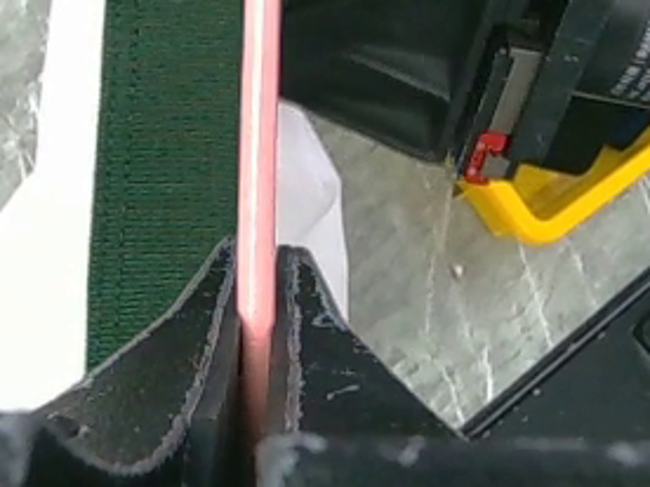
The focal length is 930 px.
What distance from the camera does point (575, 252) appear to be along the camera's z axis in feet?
1.94

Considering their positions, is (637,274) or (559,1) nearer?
(559,1)

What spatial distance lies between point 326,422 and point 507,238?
51.4 centimetres

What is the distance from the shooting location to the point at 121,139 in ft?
0.51

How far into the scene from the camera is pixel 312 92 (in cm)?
28.2

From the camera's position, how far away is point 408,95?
0.902 ft

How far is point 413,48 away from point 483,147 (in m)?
0.04

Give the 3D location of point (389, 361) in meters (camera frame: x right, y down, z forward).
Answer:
(0.037, 0.067, 0.545)

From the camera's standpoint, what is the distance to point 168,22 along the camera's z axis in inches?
6.13

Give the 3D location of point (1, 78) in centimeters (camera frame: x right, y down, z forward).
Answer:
(-18.8, -9.5, 52.4)

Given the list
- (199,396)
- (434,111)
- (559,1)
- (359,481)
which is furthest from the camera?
(434,111)

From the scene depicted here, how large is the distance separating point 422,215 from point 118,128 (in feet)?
1.39

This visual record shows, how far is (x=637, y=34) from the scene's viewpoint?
0.24 meters

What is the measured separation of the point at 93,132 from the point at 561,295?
0.47 m

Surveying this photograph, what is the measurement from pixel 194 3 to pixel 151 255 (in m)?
0.04

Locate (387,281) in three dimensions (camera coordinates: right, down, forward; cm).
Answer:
(3.7, 2.1, 55.5)

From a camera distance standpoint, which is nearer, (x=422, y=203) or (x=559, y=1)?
(x=559, y=1)

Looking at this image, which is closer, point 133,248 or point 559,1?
point 133,248

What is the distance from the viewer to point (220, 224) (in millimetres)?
163

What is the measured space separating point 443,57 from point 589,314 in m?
0.36

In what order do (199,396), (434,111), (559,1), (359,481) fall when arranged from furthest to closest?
1. (434,111)
2. (559,1)
3. (199,396)
4. (359,481)

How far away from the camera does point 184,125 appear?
160 mm

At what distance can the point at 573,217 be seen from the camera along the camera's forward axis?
52.6 centimetres
